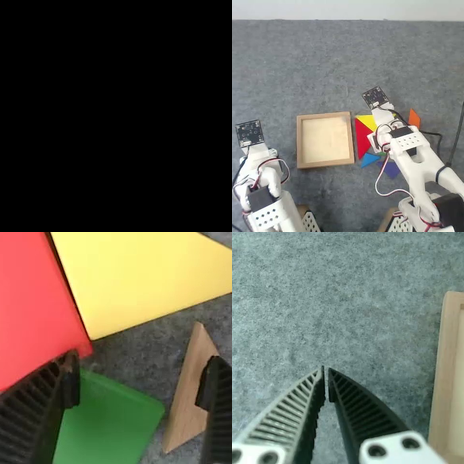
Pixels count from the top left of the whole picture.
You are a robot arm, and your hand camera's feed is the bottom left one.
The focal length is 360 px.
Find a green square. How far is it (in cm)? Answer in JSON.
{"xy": [106, 429], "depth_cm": 12.6}
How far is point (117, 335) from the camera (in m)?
0.136
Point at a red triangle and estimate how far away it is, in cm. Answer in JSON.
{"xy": [4, 312], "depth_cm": 12.2}
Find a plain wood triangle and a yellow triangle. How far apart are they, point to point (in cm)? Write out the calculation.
Plain wood triangle: at (189, 393), depth ≈ 12.9 cm
Yellow triangle: at (130, 257), depth ≈ 12.3 cm
Offset in the image plane ≈ 5.3 cm
Depth offset = 12.9 - 12.3 = 0.6 cm
Distance = √(offset in the image plane² + depth offset²) = √(5.3² + 0.6²) = 5.3 cm
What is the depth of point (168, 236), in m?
0.123
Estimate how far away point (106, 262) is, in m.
0.123
